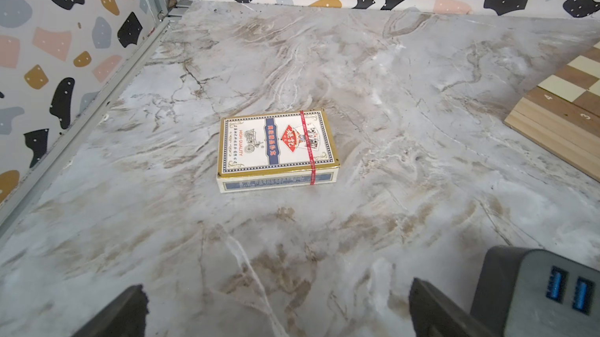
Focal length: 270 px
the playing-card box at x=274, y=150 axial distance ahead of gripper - 0.119 m
